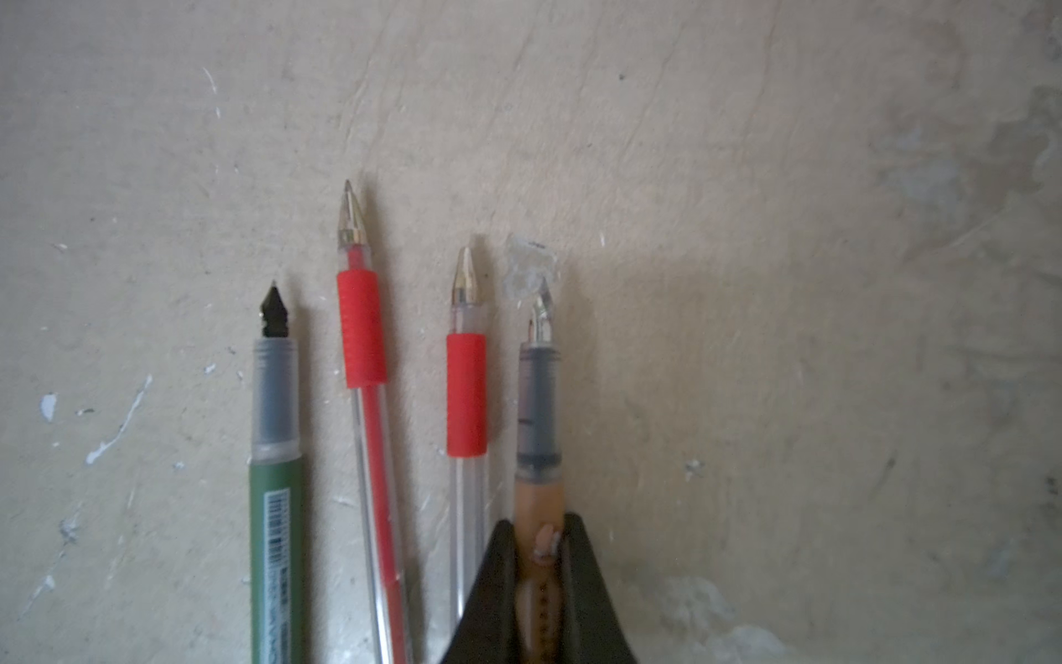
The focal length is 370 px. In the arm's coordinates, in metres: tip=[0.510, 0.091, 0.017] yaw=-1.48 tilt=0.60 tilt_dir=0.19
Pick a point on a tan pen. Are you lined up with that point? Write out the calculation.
Tan pen: at (540, 487)
Going straight down, the gripper lands at: (531, 544)
Offset right in the picture: about 0.003 m
Offset up in the picture: about 0.016 m
Picture right, in the arm's axes = (cos(yaw), sin(yaw)) = (cos(-1.48), sin(-1.48)) = (0.091, -0.996)
Picture up, in the arm's axes = (-sin(yaw), cos(yaw)) = (0.996, 0.091)
Move = offset right * picture right + offset up * picture up = 0.003 * (0.091, -0.996) + 0.016 * (0.996, 0.091) = (0.016, -0.002) m
Goal = tip + move = (0.510, 0.091) + (0.016, -0.002) = (0.526, 0.089) m
Length of the move = sqrt(0.016^2 + (-0.002)^2) = 0.016 m
Lined up (within 0.02 m)? 0.016 < 0.02, so yes
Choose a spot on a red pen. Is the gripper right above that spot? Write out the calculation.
Red pen: at (359, 289)
Going straight down, the gripper lands at: (531, 544)
Offset right in the picture: about -0.046 m
Offset up in the picture: about 0.061 m
Picture right, in the arm's axes = (cos(yaw), sin(yaw)) = (cos(-1.48), sin(-1.48)) = (0.091, -0.996)
Picture up, in the arm's axes = (-sin(yaw), cos(yaw)) = (0.996, 0.091)
Move = offset right * picture right + offset up * picture up = -0.046 * (0.091, -0.996) + 0.061 * (0.996, 0.091) = (0.057, 0.051) m
Goal = tip + move = (0.510, 0.091) + (0.057, 0.051) = (0.567, 0.142) m
Length of the move = sqrt(0.057^2 + 0.051^2) = 0.076 m
Lined up (within 0.02 m)? 0.076 >= 0.02, so no
